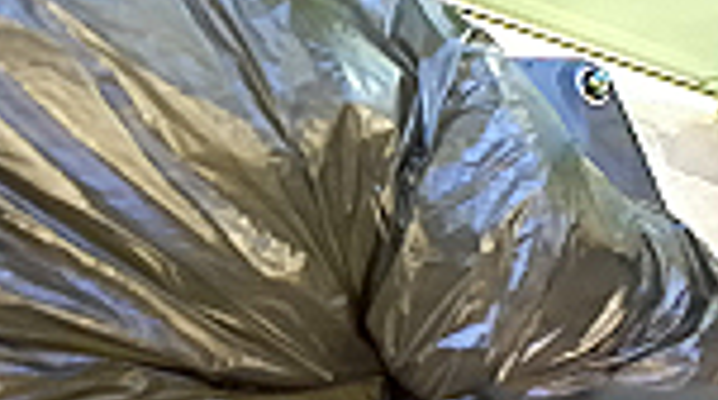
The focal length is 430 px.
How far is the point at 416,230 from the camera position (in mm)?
126

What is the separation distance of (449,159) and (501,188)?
1.7cm

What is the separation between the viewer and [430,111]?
0.440ft

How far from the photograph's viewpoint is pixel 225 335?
0.129m

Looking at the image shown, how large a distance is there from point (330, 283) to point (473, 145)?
5.9 centimetres

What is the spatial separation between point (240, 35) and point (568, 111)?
1.822 feet

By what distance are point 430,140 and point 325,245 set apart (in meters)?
0.045

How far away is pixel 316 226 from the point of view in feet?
0.421

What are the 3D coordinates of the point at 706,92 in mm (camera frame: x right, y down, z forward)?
(826, -256, 1047)

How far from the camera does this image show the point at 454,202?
12.5cm

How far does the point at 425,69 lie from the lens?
5.47 inches

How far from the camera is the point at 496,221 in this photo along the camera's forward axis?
124 millimetres

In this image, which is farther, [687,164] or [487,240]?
[687,164]

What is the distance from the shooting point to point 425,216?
126 mm

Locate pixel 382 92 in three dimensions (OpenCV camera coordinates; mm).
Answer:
(7, -33, 131)

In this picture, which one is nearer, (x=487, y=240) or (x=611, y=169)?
(x=487, y=240)

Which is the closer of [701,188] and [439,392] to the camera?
[439,392]
